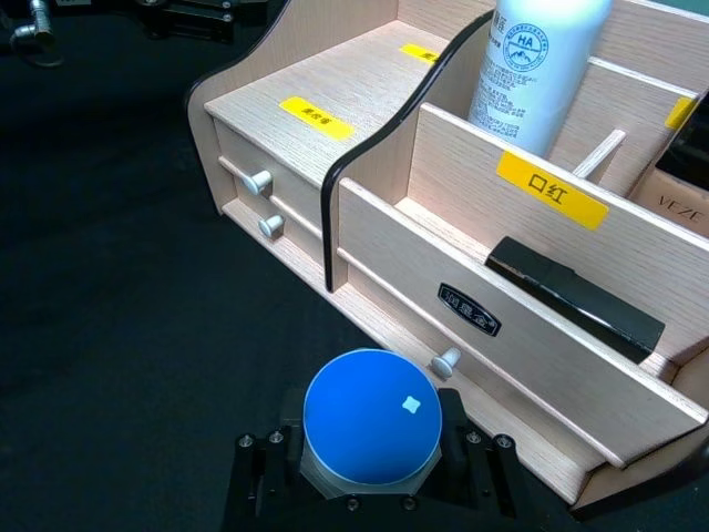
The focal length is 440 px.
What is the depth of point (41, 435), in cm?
21.3
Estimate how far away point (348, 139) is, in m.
0.23
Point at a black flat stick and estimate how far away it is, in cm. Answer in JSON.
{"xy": [576, 300], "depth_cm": 18.9}
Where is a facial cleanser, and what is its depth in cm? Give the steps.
Location: (537, 67)
Edges: (487, 42), (579, 80)
Span in the image = √((579 - 487)² + (80 - 42)²) = 100 px
Actual span ≈ 4.3 cm
Depth = focal length · actual span / span in the image = 440 · 4.3 / 100 = 18.9 cm
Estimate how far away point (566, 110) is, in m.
0.20
